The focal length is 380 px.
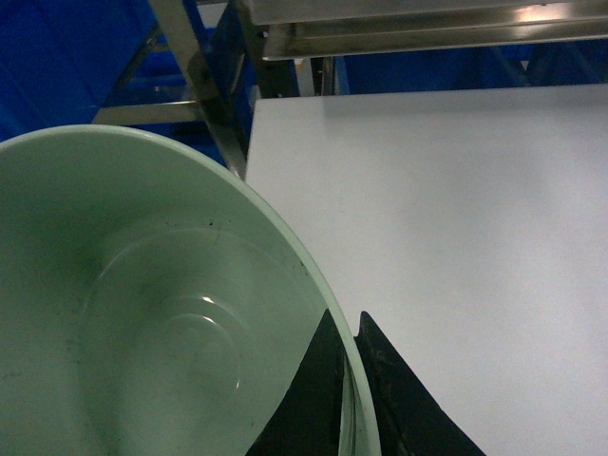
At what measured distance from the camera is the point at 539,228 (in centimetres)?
32.4

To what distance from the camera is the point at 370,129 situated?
394 millimetres

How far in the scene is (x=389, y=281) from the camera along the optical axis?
315mm

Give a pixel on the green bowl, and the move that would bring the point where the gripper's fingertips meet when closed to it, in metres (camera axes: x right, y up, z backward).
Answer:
(162, 314), offset (-0.057, -0.002, -0.019)

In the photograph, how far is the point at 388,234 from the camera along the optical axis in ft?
1.104

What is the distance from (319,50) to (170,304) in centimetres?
29.6

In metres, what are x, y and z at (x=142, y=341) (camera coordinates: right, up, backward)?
(-0.054, -0.034, -0.120)

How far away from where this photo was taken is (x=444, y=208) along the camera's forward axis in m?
0.343

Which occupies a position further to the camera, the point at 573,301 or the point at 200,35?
the point at 200,35

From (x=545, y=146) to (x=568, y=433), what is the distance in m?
0.251

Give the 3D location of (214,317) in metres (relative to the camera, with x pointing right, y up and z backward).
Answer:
(-0.030, -0.025, -0.117)

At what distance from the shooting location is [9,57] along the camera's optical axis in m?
0.396

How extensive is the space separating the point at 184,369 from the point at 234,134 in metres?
0.509

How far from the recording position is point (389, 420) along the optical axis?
2.61 inches

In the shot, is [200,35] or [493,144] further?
[200,35]

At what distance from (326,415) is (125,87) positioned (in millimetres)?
627

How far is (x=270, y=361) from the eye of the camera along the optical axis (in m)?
0.109
